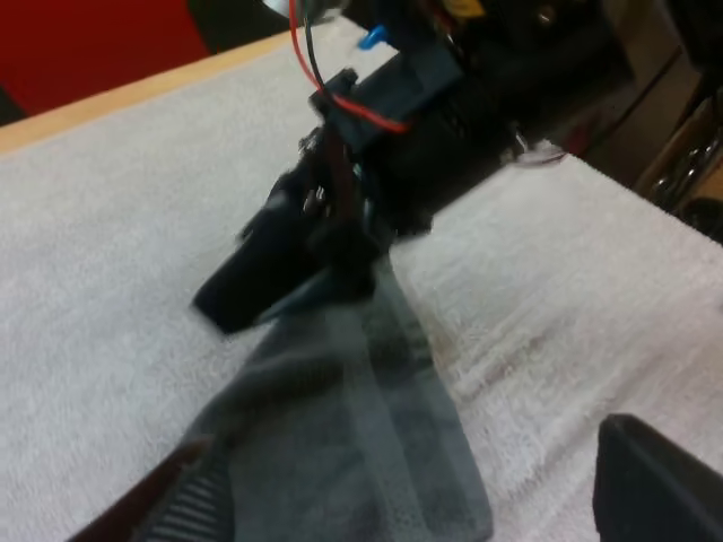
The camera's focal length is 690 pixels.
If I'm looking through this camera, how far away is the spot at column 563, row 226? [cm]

Close to 61.6 cm.

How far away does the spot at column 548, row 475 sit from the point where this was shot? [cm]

Roughly 44.3 cm.

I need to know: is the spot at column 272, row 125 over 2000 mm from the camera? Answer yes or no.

No

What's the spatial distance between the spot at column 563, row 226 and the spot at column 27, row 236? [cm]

About 43.8 cm apart.

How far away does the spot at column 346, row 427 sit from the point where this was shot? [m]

0.447 m from the camera.

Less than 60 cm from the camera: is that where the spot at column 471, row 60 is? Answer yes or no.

Yes

